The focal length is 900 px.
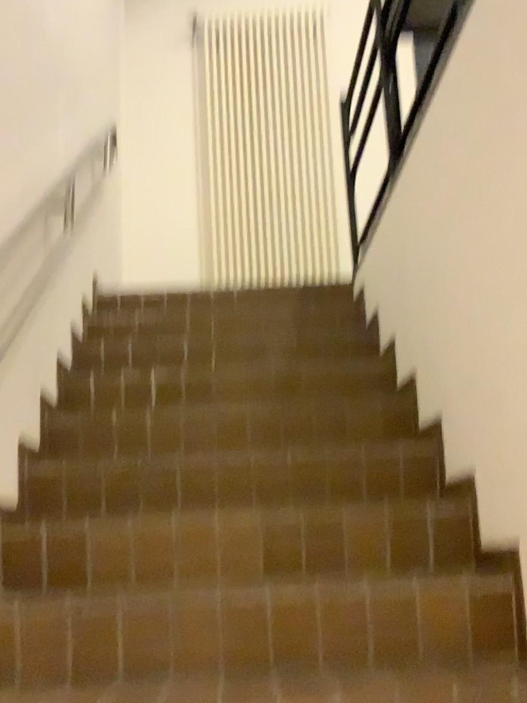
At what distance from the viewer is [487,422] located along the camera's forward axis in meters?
2.05

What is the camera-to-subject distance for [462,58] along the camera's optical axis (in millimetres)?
2225

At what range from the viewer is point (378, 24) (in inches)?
117

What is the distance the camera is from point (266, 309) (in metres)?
4.39

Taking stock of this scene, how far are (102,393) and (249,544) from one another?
1315mm

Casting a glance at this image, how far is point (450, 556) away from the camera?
2232 mm

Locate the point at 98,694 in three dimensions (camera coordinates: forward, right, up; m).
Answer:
(1.72, -0.32, -0.67)

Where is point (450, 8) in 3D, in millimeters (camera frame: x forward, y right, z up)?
(2736, 559, 1028)

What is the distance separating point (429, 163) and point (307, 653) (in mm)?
1381

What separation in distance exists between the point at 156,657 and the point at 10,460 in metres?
0.85

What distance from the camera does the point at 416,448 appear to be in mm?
2725

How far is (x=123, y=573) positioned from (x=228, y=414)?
108cm

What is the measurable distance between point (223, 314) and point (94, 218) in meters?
0.79

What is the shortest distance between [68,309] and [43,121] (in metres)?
0.88

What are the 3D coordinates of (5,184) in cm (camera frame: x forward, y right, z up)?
(251, -71, 46)

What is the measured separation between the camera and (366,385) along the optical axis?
3337 mm

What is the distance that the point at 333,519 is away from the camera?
92.7 inches

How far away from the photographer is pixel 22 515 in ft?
7.87
